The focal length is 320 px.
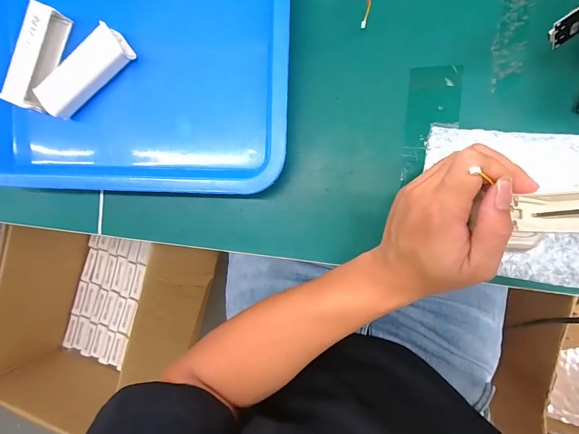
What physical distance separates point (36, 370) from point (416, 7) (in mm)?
1225

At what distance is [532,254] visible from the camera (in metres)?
0.281

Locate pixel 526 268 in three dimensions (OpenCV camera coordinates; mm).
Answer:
(205, 44, 282)

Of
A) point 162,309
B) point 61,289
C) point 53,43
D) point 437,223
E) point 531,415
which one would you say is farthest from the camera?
point 61,289

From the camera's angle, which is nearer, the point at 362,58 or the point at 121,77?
the point at 362,58

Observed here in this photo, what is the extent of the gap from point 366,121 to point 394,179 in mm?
60

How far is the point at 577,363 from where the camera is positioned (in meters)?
0.759

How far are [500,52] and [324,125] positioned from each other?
16.0 centimetres

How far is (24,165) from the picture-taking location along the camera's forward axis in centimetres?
36.5

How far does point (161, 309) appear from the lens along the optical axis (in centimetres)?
73.8

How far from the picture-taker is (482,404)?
0.394 m

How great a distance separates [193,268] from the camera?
76.2cm

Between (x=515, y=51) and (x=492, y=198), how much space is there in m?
0.163

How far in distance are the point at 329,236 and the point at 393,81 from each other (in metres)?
0.154

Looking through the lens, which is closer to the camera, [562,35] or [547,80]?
[562,35]

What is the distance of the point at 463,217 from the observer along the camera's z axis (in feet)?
0.684

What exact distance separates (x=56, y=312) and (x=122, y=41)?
2.927ft

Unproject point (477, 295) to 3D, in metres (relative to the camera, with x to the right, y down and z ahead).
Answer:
(0.255, 0.107, 0.440)

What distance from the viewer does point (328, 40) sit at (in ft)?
0.987

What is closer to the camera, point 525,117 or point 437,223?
point 437,223

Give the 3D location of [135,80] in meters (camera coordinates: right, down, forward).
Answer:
(-0.169, -0.150, 0.355)

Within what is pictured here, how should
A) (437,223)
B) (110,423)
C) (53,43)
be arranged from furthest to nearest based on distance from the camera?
(53,43) > (110,423) > (437,223)

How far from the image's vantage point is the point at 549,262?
277 mm
